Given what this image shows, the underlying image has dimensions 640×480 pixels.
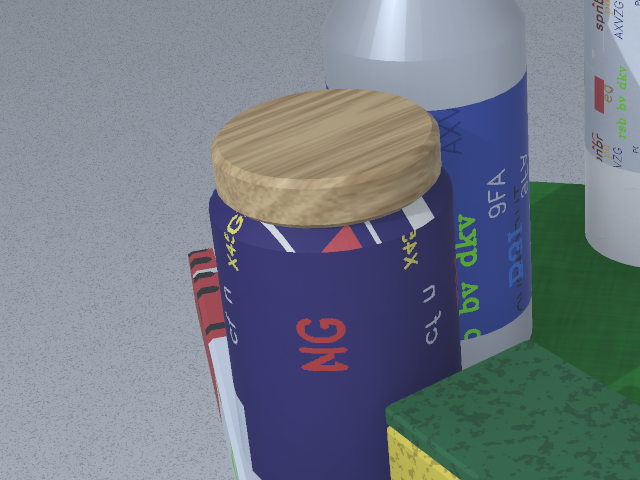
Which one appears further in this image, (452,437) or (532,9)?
(532,9)

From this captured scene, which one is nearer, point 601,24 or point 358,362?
point 358,362

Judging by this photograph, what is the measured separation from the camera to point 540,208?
60.5 cm

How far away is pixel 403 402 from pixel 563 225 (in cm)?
19.3

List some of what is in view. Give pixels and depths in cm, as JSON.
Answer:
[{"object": "jar", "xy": [332, 275], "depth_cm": 40.0}]

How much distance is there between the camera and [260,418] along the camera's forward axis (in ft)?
1.432

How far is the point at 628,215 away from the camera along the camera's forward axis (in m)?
0.548

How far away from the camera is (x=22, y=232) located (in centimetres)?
205.0

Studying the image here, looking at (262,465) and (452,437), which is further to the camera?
(262,465)

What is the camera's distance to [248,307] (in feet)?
1.368

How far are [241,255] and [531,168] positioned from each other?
1.709 m

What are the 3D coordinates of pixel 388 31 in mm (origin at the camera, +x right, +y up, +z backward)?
(21, 64, -448)

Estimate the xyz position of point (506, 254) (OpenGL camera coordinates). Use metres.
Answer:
(0.063, -0.005, -0.488)

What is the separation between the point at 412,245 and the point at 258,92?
2.040 meters

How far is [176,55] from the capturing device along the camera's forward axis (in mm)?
2612

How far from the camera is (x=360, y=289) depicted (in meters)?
0.403

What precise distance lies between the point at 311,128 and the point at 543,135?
1.793 meters

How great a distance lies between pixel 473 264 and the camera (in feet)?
1.579
